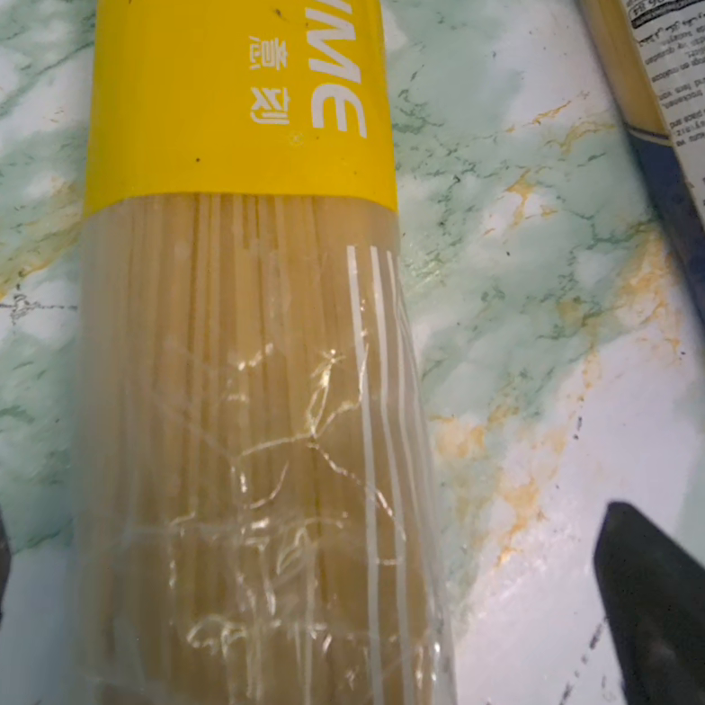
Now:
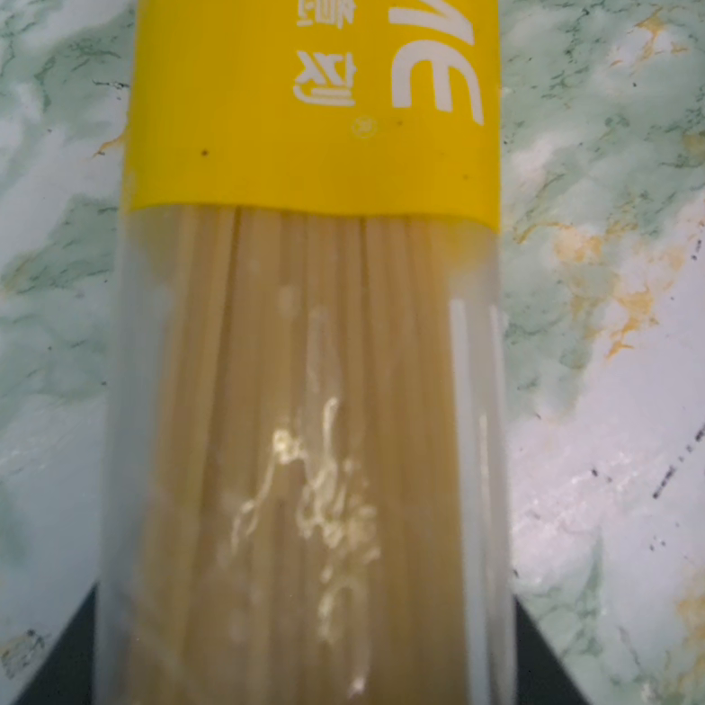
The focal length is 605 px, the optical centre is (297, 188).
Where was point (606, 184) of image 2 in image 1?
[486, 366]
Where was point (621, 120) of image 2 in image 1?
[497, 292]
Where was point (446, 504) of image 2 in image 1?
moved
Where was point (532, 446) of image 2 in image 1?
hidden
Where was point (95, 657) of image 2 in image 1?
on the gripper
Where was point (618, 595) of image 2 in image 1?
out of view
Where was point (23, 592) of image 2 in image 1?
out of view
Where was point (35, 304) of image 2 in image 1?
out of view
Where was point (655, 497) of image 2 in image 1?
out of view
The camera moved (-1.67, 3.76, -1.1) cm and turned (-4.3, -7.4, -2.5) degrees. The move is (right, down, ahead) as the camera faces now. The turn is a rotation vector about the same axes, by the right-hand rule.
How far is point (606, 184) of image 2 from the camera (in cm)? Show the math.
In image 1: (486, 366)
Lens distortion: small, but non-square pixels can throw off triangulation
Depth ≈ 17.4 cm
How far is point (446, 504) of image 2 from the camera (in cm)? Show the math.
In image 1: it moved, so can't triangulate
Depth ≈ 6.1 cm
